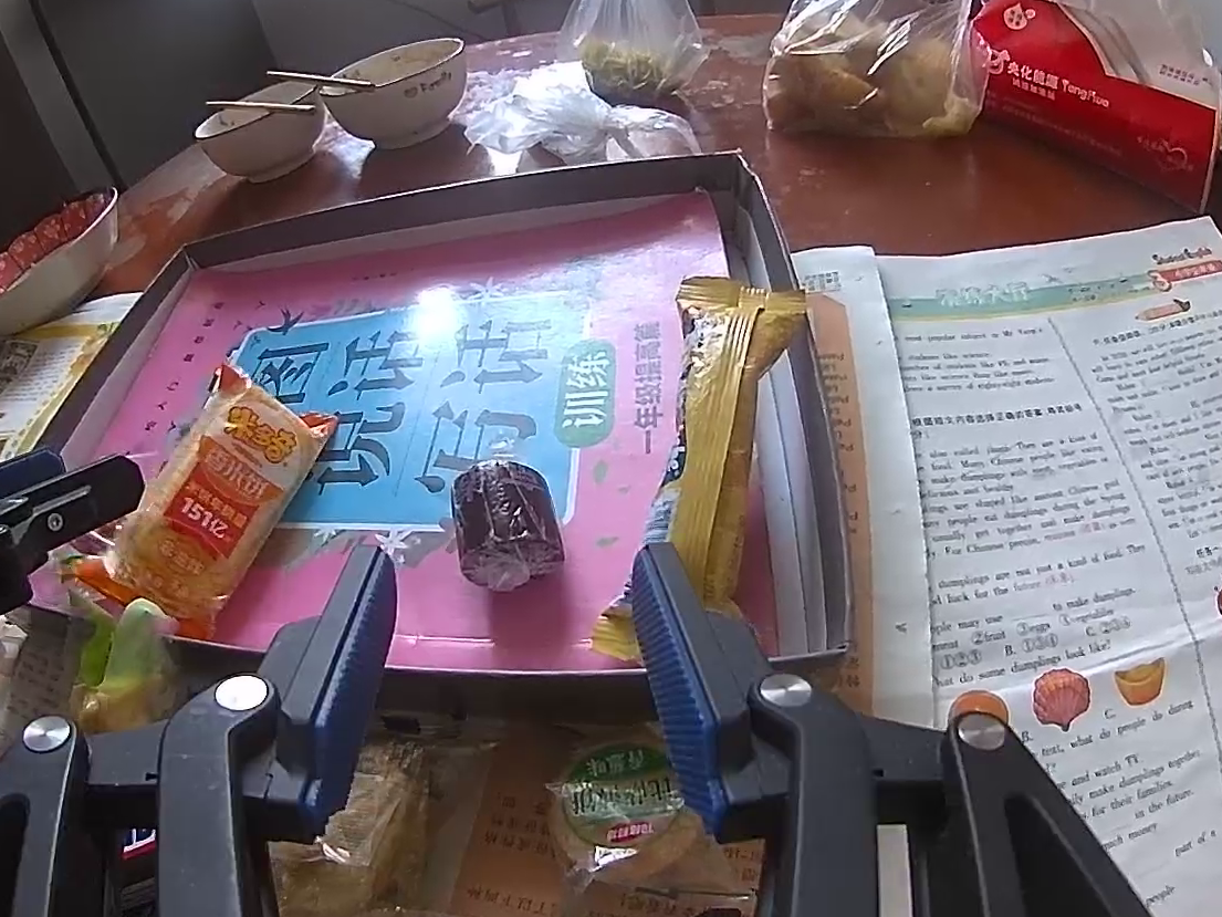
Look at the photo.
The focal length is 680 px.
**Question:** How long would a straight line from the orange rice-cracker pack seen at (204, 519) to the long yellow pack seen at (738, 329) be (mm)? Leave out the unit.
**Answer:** 172

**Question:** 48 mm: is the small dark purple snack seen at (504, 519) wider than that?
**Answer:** no

